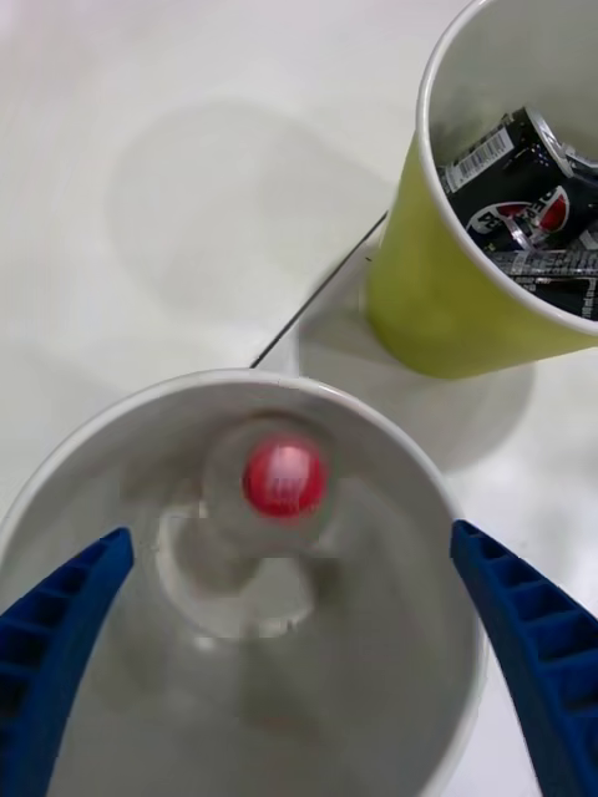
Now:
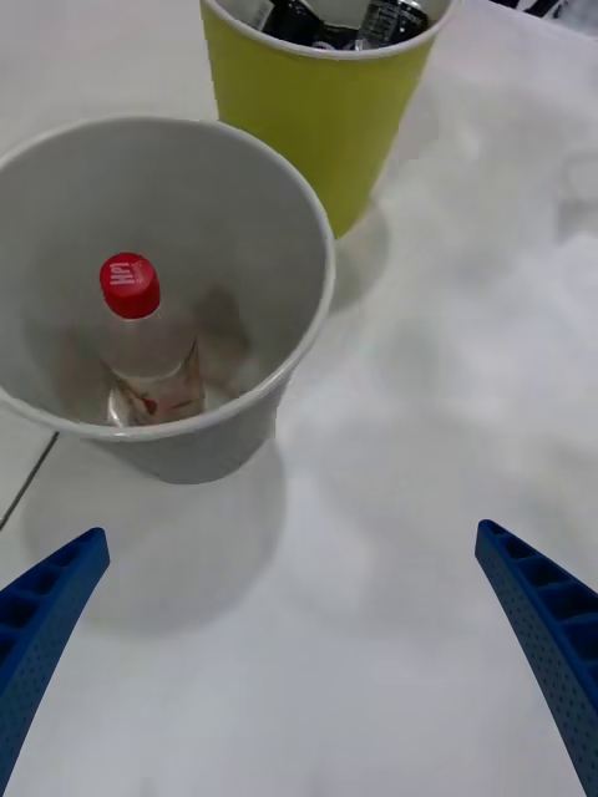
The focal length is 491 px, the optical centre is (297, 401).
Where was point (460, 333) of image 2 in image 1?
[572, 537]
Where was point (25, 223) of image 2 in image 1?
[111, 460]
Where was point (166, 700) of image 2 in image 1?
out of view
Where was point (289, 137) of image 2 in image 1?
[466, 331]
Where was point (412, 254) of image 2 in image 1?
[551, 419]
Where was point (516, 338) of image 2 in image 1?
out of view
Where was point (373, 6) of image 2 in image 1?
out of view
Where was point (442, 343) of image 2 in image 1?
[547, 544]
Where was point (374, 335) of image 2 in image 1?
[473, 514]
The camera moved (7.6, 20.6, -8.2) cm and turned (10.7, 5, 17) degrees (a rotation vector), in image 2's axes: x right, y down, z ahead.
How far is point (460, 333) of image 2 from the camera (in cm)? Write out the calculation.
Same point in image 1: (572, 537)
Lens distortion: small
Without the rotation = (572, 537) rotated by (-10.7, -5, -17) degrees = (572, 548)
Parallax in y = 548 − 333 = 215 px
Pixels from centre = 548 − 401 = 147 px
Depth = (focal length × move down − pixels from centre × move ahead) / parallax = (491 × 20.6 − 147 × (-8.2)) / 215 = (10114.6 − (-1205.4)) / 215 = 11320 / 215 = 52.7 cm
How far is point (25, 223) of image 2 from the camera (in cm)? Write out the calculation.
Same point in image 1: (111, 460)
Lens distortion: small
Without the rotation = (111, 460) rotated by (-10.7, -5, -17) degrees = (92, 624)
Parallax in y = 624 − 223 = 401 px
Pixels from centre = 624 − 401 = 223 px
Depth = (focal length × move down − pixels from centre × move ahead) / parallax = (491 × 20.6 − 223 × (-8.2)) / 401 = (10114.6 − (-1828.6)) / 401 = 11943.2 / 401 = 29.8 cm
